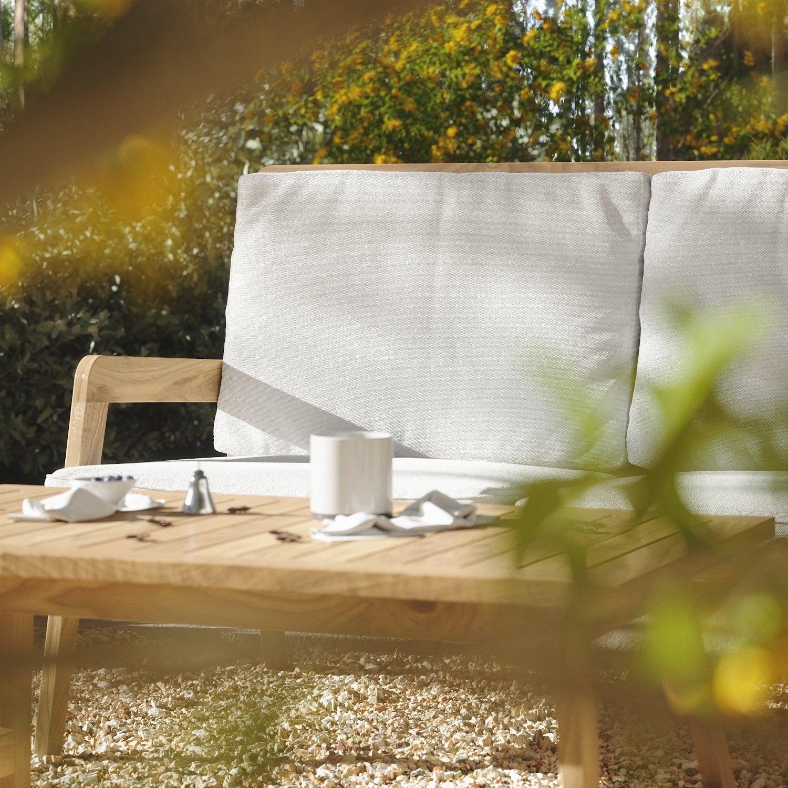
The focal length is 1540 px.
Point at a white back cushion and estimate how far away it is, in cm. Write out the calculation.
Pixel: (433, 312)
Edges: (228, 324), (638, 296)
Apparent size = √((638 - 228)² + (324 - 296)²) = 411 px
Actual size ≈ 74.1 cm
Distance = focal length × actual size / apparent size = 1540 × 74.1 / 411 = 277.6 cm
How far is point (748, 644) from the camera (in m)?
1.02
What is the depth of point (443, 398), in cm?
273.7
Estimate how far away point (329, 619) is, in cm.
166.1
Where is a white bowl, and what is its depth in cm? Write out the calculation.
Pixel: (106, 488)
Edges: (71, 485), (127, 491)
Apparent size = √((127 - 71)² + (491 - 485)²) = 56 px
Actual size ≈ 7.3 cm
Distance = focal length × actual size / apparent size = 1540 × 7.3 / 56 = 200.8 cm
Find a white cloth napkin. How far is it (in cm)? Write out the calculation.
Pixel: (400, 525)
Edges: (310, 532), (474, 509)
Apparent size = √((474 - 310)² + (532 - 509)²) = 166 px
Actual size ≈ 20.0 cm
Distance = focal length × actual size / apparent size = 1540 × 20.0 / 166 = 185.5 cm
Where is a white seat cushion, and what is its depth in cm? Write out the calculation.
Pixel: (297, 477)
Edges: (49, 477), (573, 477)
Apparent size = 573 - 49 = 524 px
Actual size ≈ 82.1 cm
Distance = focal length × actual size / apparent size = 1540 × 82.1 / 524 = 241.3 cm
